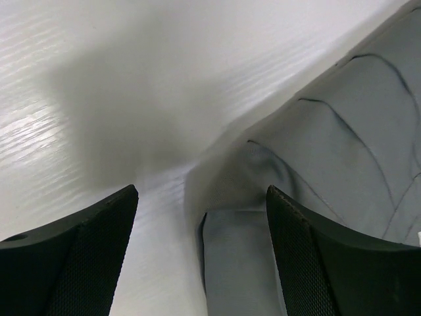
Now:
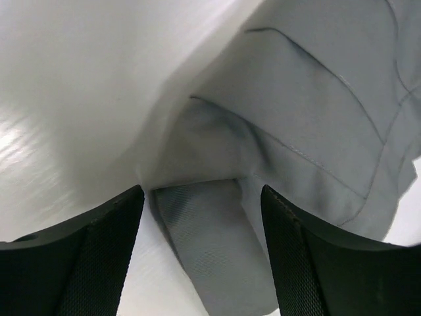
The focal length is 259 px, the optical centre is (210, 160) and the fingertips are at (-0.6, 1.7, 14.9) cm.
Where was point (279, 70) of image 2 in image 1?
[320, 133]
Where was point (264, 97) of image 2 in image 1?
[304, 152]
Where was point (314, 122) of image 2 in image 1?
[343, 180]
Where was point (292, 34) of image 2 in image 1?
[337, 109]
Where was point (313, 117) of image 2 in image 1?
[343, 176]
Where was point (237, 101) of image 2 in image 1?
[283, 149]
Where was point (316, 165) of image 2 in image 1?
[338, 216]
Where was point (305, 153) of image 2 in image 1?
[331, 204]
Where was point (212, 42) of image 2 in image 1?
[271, 102]
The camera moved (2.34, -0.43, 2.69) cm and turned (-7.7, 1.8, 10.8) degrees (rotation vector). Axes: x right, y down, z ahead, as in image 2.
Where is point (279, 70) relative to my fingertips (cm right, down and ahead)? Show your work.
Same point in image 1: (320, 133)
Lens distortion: small
Corrected for the turn = (320, 133) rotated by (7.7, -1.8, -10.8) degrees = (303, 78)
Disparity in x = 303 - 279 = 24 px
Pixels from centre = 303 - 210 = 93 px
Depth = (focal length * move right - pixels from centre * move ahead) / disparity = (259 * 2.34 - 93 * 2.69) / 24 = (606.06 - 250.17) / 24 = 355.89 / 24 = 14.8 cm
Right of the camera = (x - centre x) * depth / focal length = (279 - 210) * 14.8 / 259 = 3.9 cm
Down from the camera = (y - centre y) * depth / focal length = (70 - 160) * 14.8 / 259 = -5.1 cm
From the fingertips = (right, down, depth) - fingertips = (3.9, -5.1, 14.8) - (-0.6, 1.7, 14.9) = (4.5, -6.8, -0.1) cm
Would the fingertips close on that exact spot? no
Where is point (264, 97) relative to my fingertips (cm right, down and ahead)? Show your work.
Same point in image 1: (304, 152)
Lens distortion: small
Corrected for the turn = (304, 152) rotated by (7.7, -1.8, -10.8) degrees = (290, 100)
Disparity in x = 290 - 264 = 26 px
Pixels from centre = 290 - 210 = 80 px
Depth = (focal length * move right - pixels from centre * move ahead) / disparity = (259 * 2.34 - 80 * 2.69) / 26 = (606.06 - 215.2) / 26 = 390.86 / 26 = 15.0 cm
Right of the camera = (x - centre x) * depth / focal length = (264 - 210) * 15.0 / 259 = 3.1 cm
Down from the camera = (y - centre y) * depth / focal length = (97 - 160) * 15.0 / 259 = -3.6 cm
From the fingertips = (right, down, depth) - fingertips = (3.1, -3.6, 15.0) - (-0.6, 1.7, 14.9) = (3.7, -5.3, 0.1) cm
Would the fingertips close on that exact spot? no
